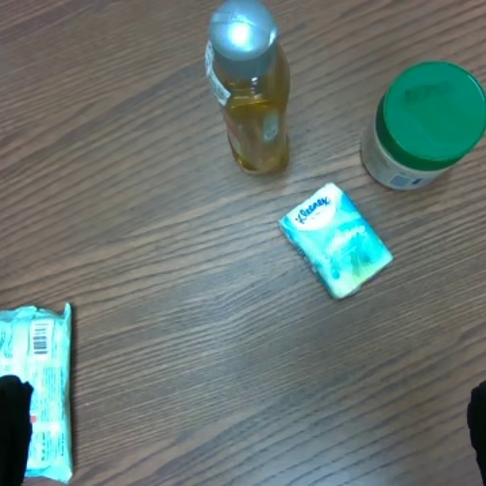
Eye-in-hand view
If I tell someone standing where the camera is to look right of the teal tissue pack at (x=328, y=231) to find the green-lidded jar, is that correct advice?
yes

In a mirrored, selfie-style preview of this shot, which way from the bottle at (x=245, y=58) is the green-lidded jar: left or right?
left

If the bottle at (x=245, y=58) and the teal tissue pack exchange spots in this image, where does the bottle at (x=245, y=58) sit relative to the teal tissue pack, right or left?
right

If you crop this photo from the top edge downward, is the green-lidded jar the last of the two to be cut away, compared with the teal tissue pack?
no

